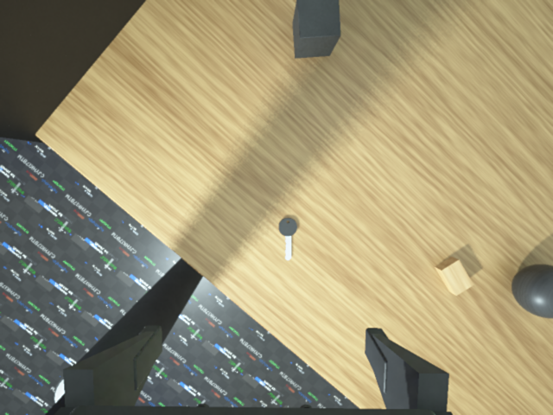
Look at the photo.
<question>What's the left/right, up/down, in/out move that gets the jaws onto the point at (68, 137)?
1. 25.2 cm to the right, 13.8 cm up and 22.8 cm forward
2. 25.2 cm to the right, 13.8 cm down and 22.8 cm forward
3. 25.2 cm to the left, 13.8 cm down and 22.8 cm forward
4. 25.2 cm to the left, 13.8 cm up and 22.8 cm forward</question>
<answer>4.</answer>
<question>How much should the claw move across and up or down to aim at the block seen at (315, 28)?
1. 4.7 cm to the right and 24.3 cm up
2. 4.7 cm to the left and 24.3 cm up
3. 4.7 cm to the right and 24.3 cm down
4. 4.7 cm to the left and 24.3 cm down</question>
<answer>1.</answer>
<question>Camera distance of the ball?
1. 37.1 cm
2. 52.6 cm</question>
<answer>1.</answer>
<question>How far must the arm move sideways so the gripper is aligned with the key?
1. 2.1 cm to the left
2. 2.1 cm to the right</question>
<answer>2.</answer>
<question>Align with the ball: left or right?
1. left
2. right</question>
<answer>2.</answer>
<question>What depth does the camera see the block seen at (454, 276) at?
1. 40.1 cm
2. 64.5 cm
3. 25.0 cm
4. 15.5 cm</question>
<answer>1.</answer>
